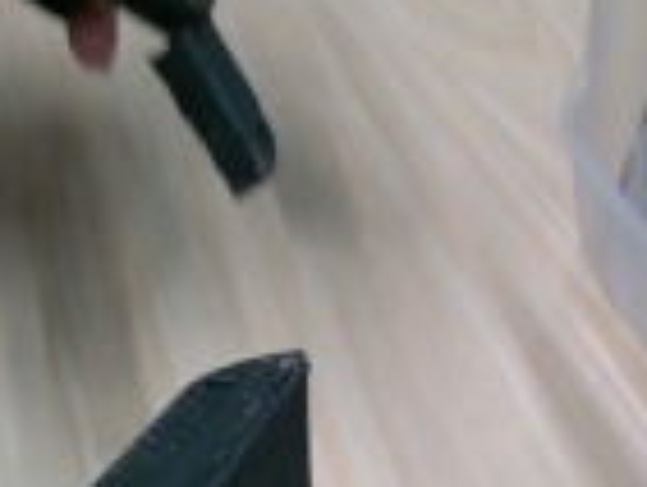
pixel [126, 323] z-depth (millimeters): 285
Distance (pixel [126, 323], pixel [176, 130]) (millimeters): 82
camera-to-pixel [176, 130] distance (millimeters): 343
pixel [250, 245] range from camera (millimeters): 300
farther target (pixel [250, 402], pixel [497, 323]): pixel [497, 323]
